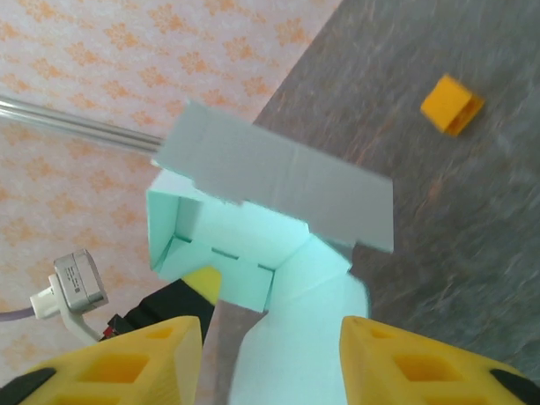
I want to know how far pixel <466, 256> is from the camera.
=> 24.8 cm.
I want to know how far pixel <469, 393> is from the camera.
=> 5.8 cm.
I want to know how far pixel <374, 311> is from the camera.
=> 31.9 cm.
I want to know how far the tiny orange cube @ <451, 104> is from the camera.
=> 26.6 cm.
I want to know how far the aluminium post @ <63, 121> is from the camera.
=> 76.9 cm.
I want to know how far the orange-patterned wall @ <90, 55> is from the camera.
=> 62.2 cm.
